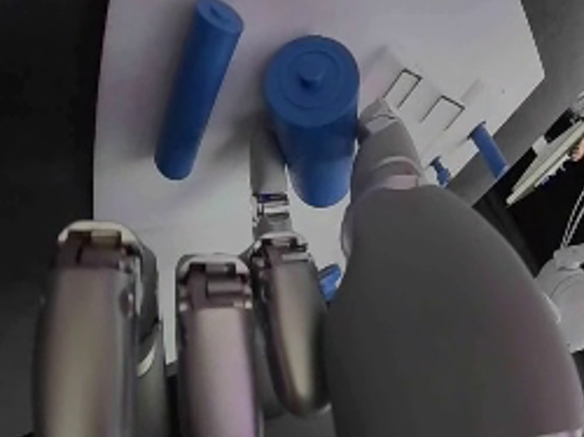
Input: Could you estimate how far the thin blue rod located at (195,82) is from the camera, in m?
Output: 0.078
